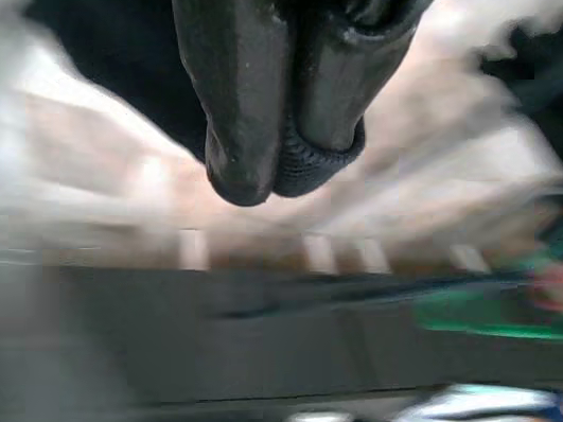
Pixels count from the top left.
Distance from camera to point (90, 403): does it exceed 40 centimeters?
Yep.
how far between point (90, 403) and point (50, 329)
17.7 centimeters.
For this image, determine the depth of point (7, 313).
85.3 centimeters.
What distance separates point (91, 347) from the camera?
85.6 centimeters.
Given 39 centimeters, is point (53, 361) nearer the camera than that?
Nope.
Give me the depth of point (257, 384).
88.6 centimeters.
